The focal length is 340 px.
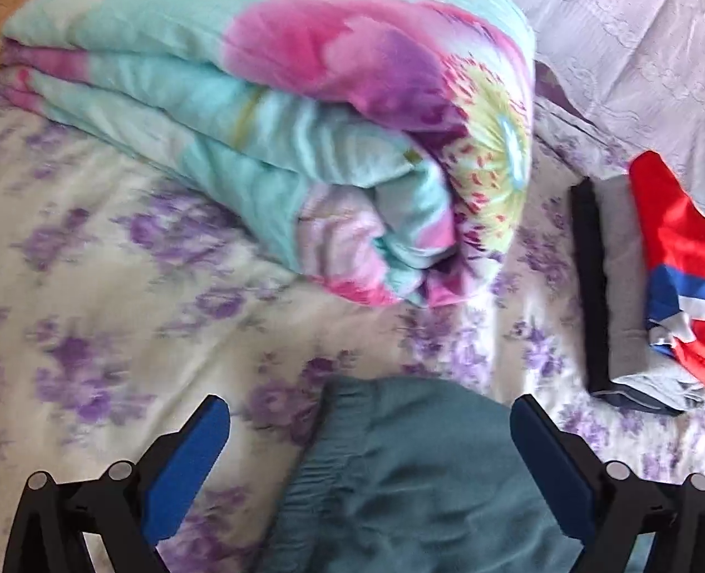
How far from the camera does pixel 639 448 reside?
0.722ft

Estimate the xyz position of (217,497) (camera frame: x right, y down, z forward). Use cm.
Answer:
(-5.7, 8.5, 11.2)

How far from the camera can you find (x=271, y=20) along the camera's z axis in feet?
0.335

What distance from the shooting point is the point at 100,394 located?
11.2cm

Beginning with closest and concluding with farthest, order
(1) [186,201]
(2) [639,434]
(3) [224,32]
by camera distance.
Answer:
(3) [224,32] → (1) [186,201] → (2) [639,434]

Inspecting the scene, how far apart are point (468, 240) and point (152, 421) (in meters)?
0.154

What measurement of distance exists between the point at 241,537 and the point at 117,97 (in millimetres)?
228

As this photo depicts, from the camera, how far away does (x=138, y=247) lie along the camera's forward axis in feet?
0.472

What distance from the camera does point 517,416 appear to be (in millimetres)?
97

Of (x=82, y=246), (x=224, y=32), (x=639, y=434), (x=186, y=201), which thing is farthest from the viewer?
(x=639, y=434)

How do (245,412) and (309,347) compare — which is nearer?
(245,412)

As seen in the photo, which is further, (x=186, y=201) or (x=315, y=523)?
(x=186, y=201)

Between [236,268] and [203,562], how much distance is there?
13.6 cm

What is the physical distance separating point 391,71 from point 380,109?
0.015 metres

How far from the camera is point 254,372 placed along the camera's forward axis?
142mm

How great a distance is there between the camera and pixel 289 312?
159mm

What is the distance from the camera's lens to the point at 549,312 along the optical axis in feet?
0.774

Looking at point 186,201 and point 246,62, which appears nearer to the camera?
point 246,62

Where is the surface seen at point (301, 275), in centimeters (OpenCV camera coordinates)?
(-2.5, -0.5, 16.9)

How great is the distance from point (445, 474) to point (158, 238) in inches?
7.06

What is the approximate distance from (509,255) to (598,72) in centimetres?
37.2

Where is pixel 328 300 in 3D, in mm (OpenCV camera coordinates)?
(-12, 7, 167)

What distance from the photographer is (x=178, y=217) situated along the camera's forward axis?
6.22 inches
